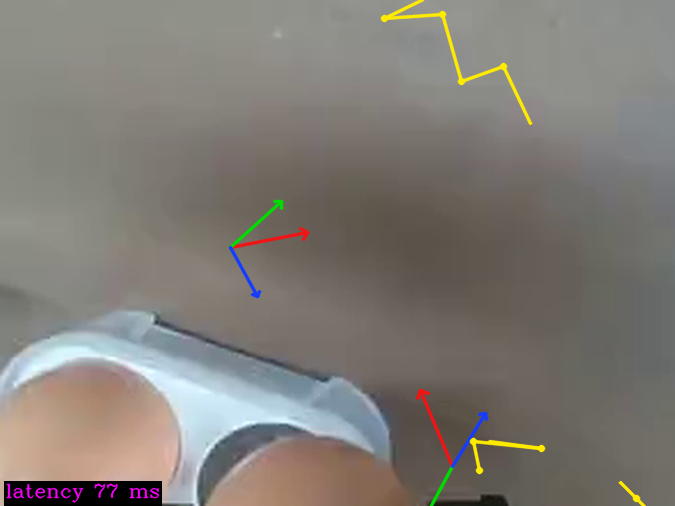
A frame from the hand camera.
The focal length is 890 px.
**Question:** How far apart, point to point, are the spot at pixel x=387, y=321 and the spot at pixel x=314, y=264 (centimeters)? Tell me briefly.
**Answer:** I'd say 2.5 centimeters.

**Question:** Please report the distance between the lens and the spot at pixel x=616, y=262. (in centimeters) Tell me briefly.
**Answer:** I'd estimate 22.9 centimeters.

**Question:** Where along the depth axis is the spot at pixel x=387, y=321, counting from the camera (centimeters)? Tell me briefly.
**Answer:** About 24.0 centimeters from the camera.

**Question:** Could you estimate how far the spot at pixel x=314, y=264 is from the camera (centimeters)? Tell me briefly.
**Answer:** About 24.0 centimeters.

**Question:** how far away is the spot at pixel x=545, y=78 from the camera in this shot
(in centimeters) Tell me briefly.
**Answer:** Approximately 22.3 centimeters.

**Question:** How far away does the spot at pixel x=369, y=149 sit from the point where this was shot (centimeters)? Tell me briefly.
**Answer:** 23.2 centimeters or so.

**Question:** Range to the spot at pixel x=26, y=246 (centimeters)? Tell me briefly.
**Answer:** The depth is 25.1 centimeters.

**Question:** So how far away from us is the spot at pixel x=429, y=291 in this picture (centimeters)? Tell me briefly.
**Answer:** It's roughly 23.7 centimeters from the lens.

